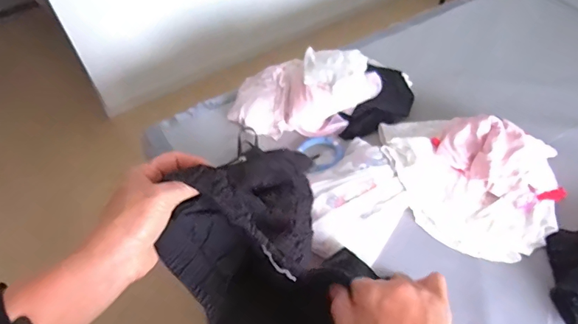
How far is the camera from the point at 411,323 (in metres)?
0.33

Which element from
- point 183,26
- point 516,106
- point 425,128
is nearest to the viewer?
point 425,128

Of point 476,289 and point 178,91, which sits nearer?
point 476,289

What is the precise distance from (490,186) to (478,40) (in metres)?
0.82

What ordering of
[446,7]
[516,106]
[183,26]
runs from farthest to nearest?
[183,26] > [446,7] > [516,106]

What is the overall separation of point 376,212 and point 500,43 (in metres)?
1.02

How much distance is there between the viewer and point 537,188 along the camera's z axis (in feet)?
3.40

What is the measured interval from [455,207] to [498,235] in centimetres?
11.3

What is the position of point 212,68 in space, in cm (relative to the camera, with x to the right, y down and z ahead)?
(-42.3, -51.7, 240.0)

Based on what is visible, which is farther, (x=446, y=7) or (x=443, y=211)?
(x=446, y=7)

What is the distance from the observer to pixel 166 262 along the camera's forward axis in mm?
377

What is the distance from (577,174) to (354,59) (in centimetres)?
68.3

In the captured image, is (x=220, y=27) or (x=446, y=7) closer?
(x=446, y=7)

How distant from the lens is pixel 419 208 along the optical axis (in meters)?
1.07

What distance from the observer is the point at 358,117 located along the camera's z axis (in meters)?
1.25

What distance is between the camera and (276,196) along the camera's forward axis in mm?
478

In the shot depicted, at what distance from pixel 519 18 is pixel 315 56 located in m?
0.95

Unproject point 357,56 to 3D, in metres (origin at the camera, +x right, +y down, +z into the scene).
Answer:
(0.205, -0.315, 1.289)

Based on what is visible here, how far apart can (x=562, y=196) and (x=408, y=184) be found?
1.243 ft

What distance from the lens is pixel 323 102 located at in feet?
4.03

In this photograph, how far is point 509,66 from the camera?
1.59 m

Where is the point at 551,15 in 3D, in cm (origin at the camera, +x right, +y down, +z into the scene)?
(101.1, -56.6, 166.5)

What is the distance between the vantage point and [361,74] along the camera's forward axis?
47.20 inches
